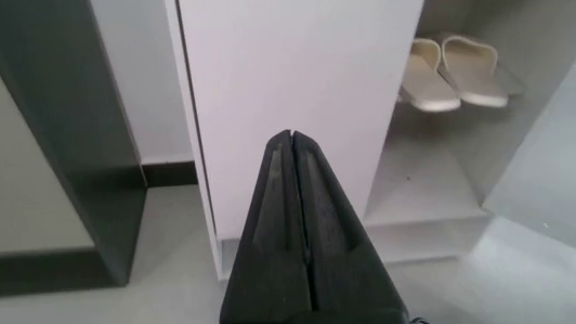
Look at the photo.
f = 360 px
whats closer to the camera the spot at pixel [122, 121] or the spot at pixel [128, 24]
spot at pixel [128, 24]

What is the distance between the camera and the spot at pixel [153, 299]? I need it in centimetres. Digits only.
62.4

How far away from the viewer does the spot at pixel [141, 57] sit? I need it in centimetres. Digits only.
60.8

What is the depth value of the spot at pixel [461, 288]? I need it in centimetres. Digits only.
68.1

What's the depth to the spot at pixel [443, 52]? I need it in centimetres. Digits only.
54.2

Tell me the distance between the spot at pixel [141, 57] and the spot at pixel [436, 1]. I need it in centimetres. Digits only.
51.6

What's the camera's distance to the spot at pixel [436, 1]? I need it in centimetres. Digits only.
62.6

